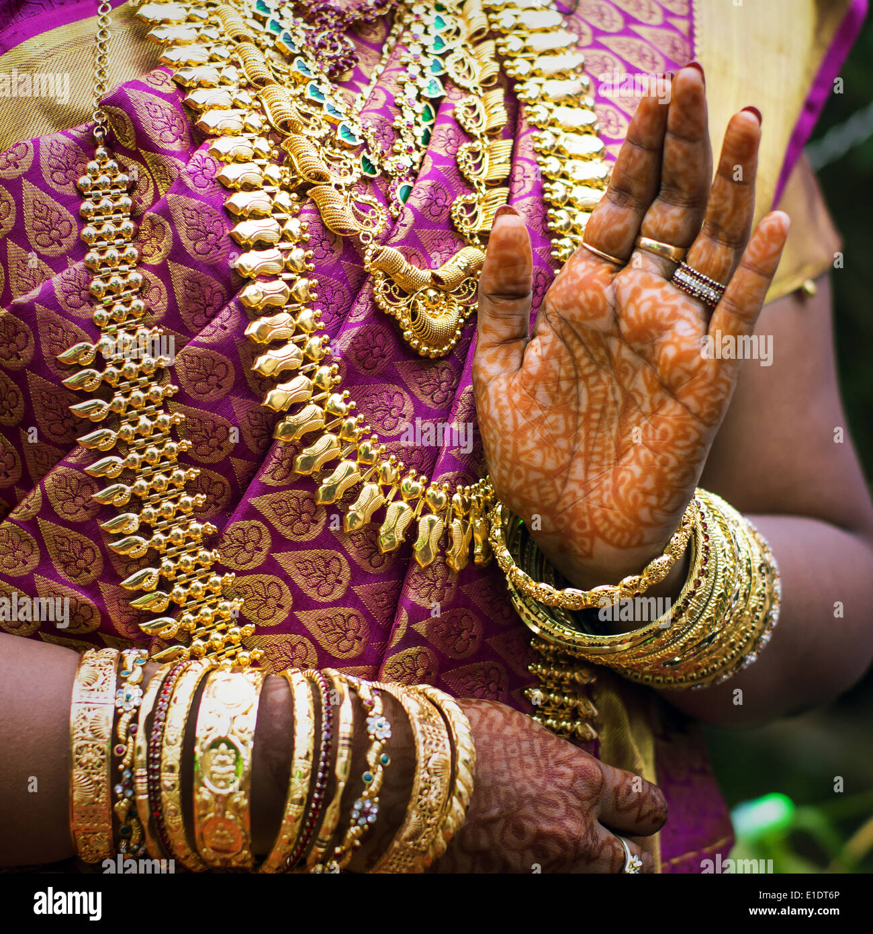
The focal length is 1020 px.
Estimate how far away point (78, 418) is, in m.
0.335
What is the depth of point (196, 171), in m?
0.341
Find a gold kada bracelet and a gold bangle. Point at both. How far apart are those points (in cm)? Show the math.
Gold kada bracelet: at (598, 592), depth: about 34.3 cm
Gold bangle: at (125, 747), depth: about 31.2 cm
Gap across the image: about 15.6 cm
Depth gap = 34.3 - 31.2 = 3.1 cm
Distance = sqrt(gap across the image^2 + depth gap^2) = sqrt(15.6^2 + 3.1^2) = 15.9 cm
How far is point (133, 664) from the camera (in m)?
0.327
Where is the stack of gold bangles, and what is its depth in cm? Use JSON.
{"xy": [230, 767], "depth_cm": 31.0}
